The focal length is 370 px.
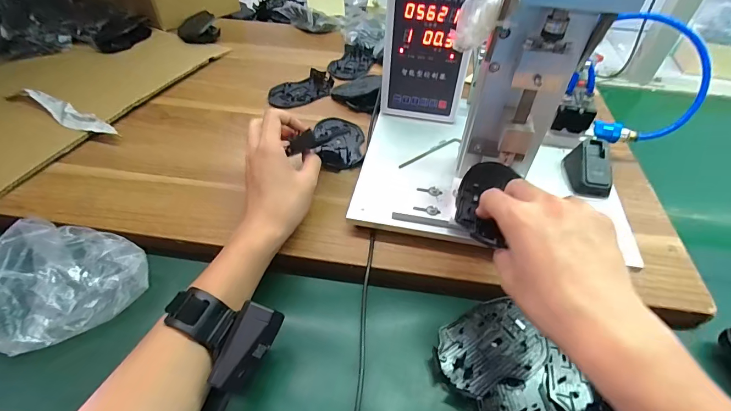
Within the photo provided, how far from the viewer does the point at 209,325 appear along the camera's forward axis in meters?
0.308

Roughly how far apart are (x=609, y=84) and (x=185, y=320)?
836 mm

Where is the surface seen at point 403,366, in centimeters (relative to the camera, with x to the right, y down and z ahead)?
(3.7, 15.4, 35.3)

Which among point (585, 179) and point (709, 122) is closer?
point (585, 179)

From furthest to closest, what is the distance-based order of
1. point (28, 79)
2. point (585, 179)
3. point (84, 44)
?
point (84, 44) → point (28, 79) → point (585, 179)

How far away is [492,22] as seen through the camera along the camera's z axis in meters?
0.287

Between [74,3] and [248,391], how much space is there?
819mm

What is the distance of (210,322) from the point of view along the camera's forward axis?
12.17 inches

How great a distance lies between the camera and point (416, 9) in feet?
1.422

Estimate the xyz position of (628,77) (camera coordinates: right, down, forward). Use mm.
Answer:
(517, -251, 724)

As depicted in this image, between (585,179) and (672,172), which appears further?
(672,172)

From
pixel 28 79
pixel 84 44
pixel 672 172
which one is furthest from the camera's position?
pixel 672 172

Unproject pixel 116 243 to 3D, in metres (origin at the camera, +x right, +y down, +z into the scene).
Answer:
(-0.257, 0.039, 0.381)

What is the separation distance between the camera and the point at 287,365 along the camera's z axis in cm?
35.0

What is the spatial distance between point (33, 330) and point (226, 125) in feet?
1.153

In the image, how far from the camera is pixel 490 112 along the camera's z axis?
354 mm

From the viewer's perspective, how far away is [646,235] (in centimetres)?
41.8

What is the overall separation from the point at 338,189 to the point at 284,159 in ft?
0.342

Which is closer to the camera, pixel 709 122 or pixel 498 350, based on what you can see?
pixel 498 350

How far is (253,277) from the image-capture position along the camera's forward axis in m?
0.347

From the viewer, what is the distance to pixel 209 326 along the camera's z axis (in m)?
0.308

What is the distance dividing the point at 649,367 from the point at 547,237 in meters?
0.088

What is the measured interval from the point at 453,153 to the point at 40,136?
681mm
